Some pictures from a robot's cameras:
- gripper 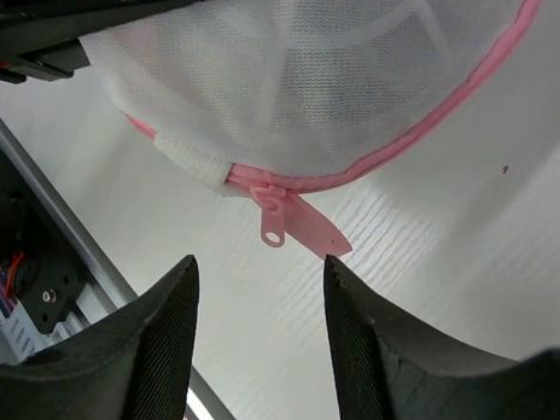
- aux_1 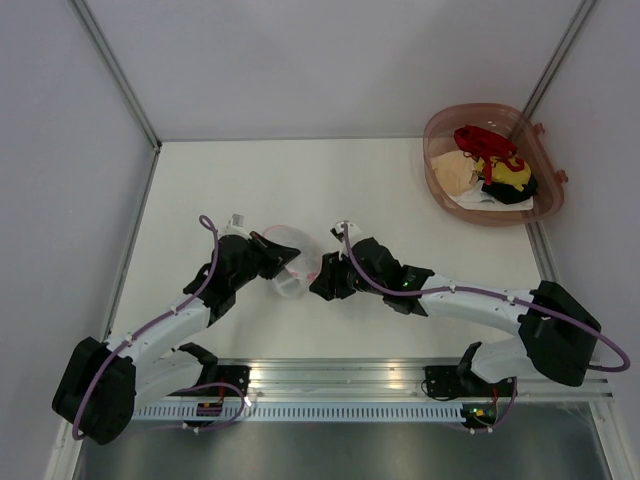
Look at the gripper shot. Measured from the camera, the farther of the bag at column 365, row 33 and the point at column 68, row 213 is the point at column 68, row 213.
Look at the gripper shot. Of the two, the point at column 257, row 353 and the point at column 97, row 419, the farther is the point at column 257, row 353.
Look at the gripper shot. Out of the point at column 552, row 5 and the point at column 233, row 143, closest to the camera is the point at column 233, row 143.
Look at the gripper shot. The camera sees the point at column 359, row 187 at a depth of 25.4 cm.
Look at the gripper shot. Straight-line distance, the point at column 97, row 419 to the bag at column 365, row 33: 11.6 cm.
